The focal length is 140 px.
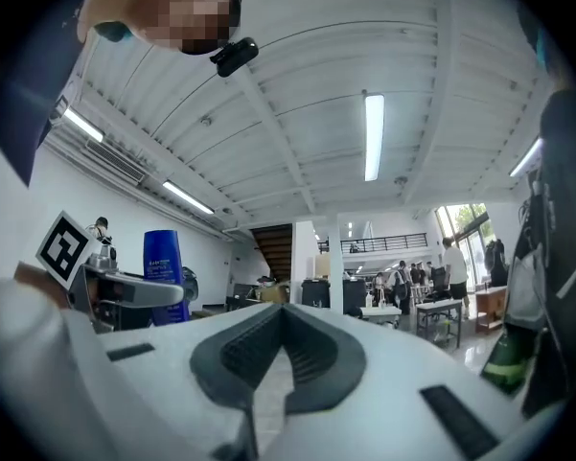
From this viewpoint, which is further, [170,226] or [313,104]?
[170,226]

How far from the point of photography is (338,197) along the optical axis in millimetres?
2796

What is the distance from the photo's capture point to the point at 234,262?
4.92m

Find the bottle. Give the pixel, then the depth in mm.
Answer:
(165, 274), 154 mm

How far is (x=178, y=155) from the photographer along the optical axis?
1.80 m

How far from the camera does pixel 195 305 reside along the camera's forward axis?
3.27 metres

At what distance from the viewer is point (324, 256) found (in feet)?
14.08

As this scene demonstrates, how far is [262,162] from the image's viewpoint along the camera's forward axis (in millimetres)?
2046

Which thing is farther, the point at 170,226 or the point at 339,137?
the point at 170,226

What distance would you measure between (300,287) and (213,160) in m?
3.00

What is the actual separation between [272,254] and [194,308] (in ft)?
9.11

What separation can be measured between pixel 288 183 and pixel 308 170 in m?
0.46

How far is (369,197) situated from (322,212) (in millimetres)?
1008

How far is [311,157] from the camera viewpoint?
193.1cm

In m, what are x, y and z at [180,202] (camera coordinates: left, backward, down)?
(2.629, -3.054, -0.703)

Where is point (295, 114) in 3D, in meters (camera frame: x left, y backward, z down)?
(-0.089, -1.357, -1.274)

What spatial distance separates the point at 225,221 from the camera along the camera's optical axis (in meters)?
3.65

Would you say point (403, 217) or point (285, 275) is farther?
point (403, 217)
